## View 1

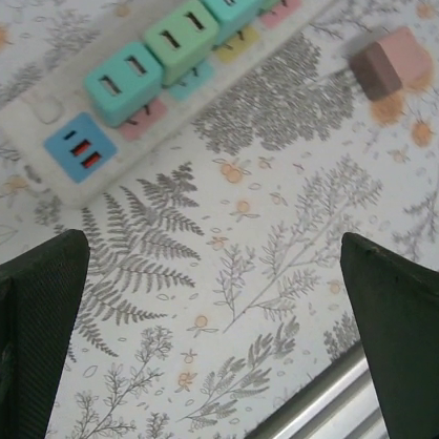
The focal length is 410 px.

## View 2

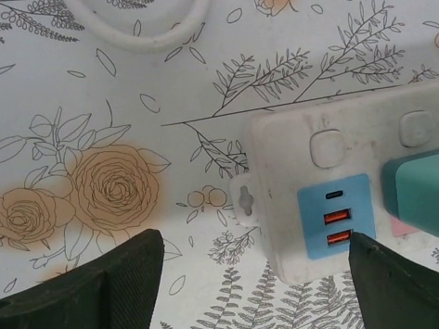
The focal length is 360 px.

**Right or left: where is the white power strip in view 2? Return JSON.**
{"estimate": "right"}

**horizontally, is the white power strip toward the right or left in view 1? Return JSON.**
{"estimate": "left"}

